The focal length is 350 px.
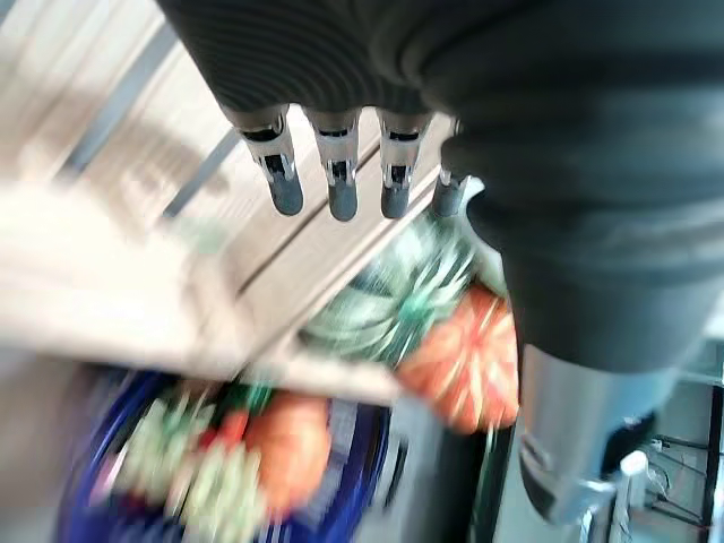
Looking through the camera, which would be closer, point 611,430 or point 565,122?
point 565,122

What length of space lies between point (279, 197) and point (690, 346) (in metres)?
0.139

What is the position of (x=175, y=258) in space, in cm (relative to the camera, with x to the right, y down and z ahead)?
(-15.9, -2.9, 28.9)

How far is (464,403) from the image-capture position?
19.64 inches

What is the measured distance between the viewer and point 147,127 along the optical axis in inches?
10.54

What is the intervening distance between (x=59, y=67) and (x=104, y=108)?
3.2 cm

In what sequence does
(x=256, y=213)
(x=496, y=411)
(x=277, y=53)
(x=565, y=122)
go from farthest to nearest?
(x=496, y=411), (x=256, y=213), (x=277, y=53), (x=565, y=122)

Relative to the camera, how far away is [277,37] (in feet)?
0.205

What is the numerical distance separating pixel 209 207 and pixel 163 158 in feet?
0.169

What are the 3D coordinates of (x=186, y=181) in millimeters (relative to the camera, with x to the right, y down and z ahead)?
(-157, -95, 300)

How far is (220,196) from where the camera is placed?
32.0 cm

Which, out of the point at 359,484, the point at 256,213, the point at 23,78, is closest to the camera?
the point at 23,78

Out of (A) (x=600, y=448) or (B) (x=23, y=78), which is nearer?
(A) (x=600, y=448)

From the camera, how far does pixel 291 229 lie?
32.6cm

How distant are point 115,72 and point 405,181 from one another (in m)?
0.233

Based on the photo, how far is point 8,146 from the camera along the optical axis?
0.745 feet

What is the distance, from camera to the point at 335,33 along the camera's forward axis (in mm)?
58

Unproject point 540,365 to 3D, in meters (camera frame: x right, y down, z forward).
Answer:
(0.037, 0.016, 0.078)

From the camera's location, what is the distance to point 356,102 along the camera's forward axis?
7.8cm

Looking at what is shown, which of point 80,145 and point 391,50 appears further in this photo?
point 80,145

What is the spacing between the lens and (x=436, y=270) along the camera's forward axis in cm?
35.5

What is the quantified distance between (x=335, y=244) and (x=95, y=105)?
0.638 feet

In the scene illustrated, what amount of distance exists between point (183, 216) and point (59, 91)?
0.367ft
